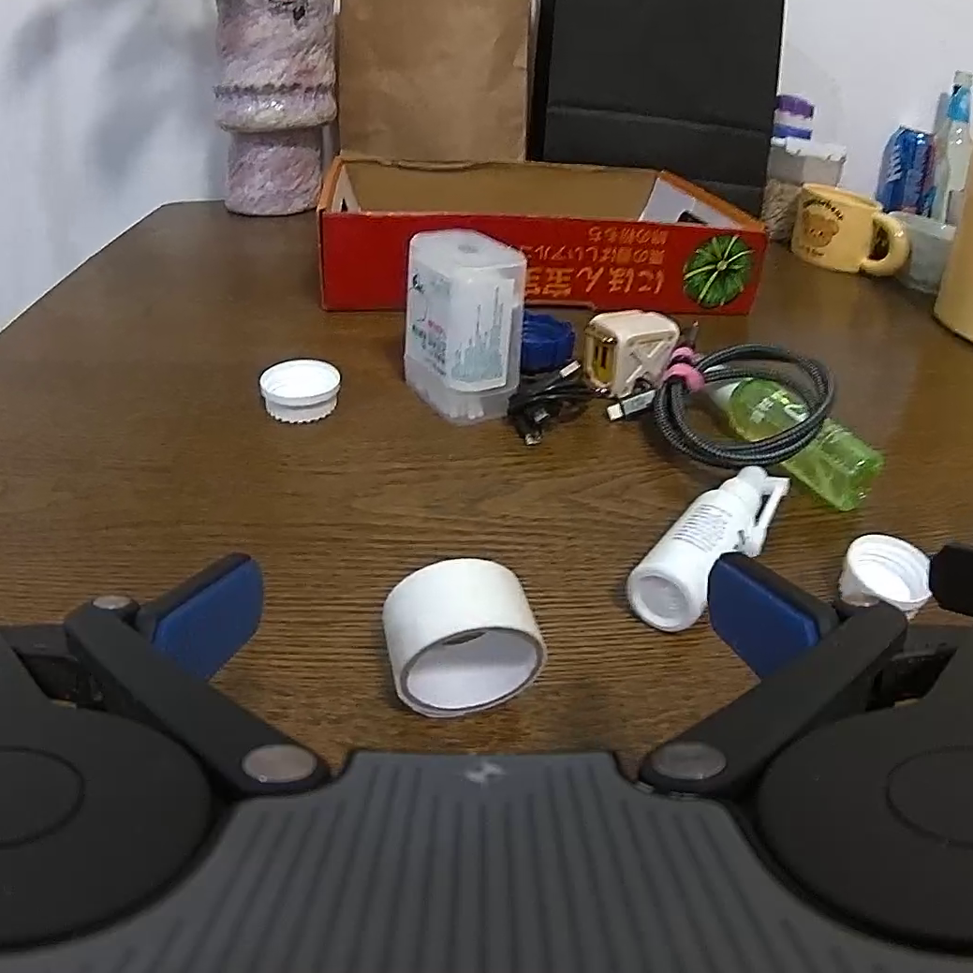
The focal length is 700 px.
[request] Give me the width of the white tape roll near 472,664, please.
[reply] The white tape roll near 472,664 is roughly 41 mm across.
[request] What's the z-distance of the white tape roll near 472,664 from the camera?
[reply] In camera coordinates, the white tape roll near 472,664 has a depth of 198 mm.
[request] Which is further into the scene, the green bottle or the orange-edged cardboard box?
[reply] Checking the green bottle against the orange-edged cardboard box, the farther from the camera turns out to be the orange-edged cardboard box.
